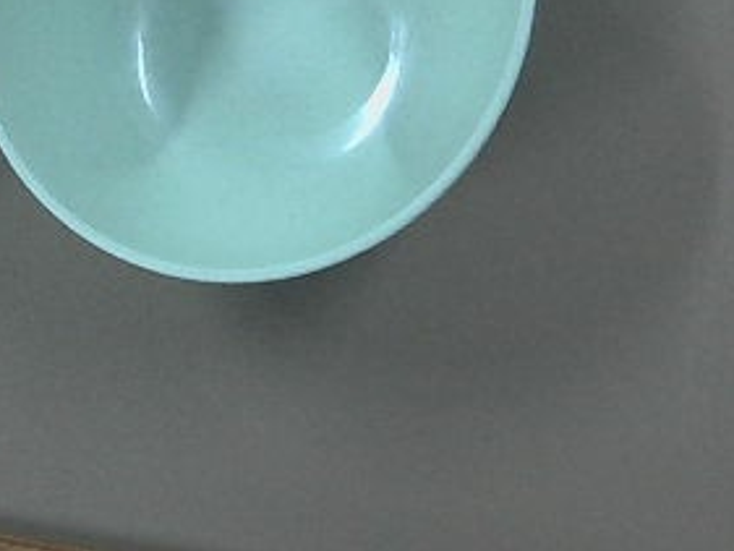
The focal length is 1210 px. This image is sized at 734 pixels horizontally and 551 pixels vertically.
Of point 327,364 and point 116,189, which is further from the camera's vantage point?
point 327,364

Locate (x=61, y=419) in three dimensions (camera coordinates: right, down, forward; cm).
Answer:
(-8.6, 4.0, 33.8)

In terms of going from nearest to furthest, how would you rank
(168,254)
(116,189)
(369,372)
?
(168,254), (116,189), (369,372)

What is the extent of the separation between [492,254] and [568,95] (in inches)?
1.79

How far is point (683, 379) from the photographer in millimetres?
308

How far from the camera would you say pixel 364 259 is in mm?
324

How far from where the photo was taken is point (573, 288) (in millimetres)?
314

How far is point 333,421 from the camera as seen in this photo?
0.324m

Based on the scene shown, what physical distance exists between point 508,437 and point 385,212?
7.6 centimetres

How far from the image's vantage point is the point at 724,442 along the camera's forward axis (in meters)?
0.306

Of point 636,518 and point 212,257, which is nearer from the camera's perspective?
point 212,257

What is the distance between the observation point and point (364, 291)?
1.062ft

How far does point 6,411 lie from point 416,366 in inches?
4.65

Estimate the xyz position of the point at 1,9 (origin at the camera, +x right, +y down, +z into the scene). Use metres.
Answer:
(-0.089, -0.065, 0.292)

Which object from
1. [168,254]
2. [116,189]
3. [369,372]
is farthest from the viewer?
[369,372]

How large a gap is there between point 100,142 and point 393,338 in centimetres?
9.2

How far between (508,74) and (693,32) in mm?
73

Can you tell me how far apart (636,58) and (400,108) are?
61mm

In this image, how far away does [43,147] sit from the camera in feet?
0.953

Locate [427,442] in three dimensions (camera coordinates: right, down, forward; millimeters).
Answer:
(16, 44, 319)

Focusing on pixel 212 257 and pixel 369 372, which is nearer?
pixel 212 257

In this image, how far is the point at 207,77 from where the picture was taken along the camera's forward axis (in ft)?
1.076

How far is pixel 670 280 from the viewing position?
0.309 m
